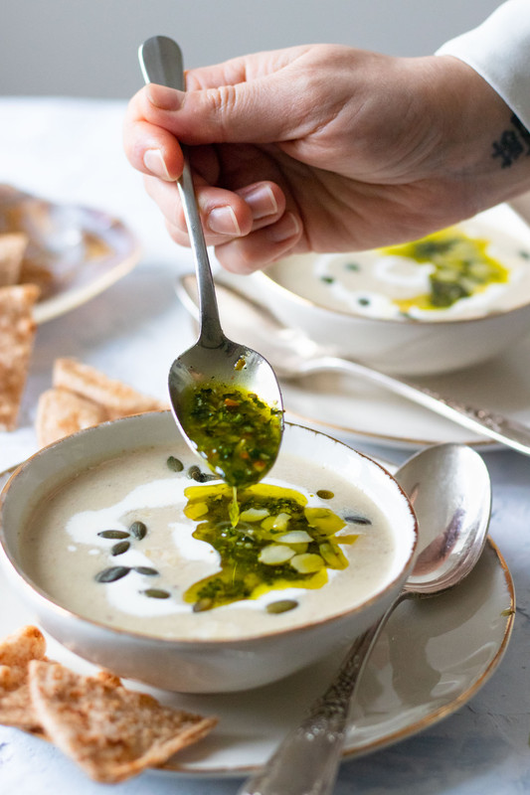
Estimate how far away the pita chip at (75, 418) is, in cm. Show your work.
Opposite edges: (36, 435), (103, 408)
True span: about 3.3 cm
Span in pixels = sqrt((103 - 36)^2 + (435 - 408)^2) = 72 px
Focal length: about 2050 px
Distance = focal length * true span / span in pixels = 2050 * 3.3 / 72 = 94.0 cm
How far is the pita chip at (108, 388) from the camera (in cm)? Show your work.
Opposite edges: (56, 359), (162, 411)
True span: about 5.5 cm
Span in pixels = sqrt((162 - 56)^2 + (411 - 359)^2) = 118 px
Distance = focal length * true span / span in pixels = 2050 * 5.5 / 118 = 95.6 cm
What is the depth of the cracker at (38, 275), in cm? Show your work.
Opposite edges: (21, 265), (52, 290)
True span: about 2.1 cm
Span in pixels = sqrt((52 - 21)^2 + (290 - 265)^2) = 40 px
Distance = focal length * true span / span in pixels = 2050 * 2.1 / 40 = 107.6 cm
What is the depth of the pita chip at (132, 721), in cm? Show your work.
Opposite edges: (28, 666), (206, 735)
True span: about 6.9 cm
Span in pixels = sqrt((206 - 28)^2 + (735 - 666)^2) = 191 px
Distance = focal length * true span / span in pixels = 2050 * 6.9 / 191 = 74.1 cm
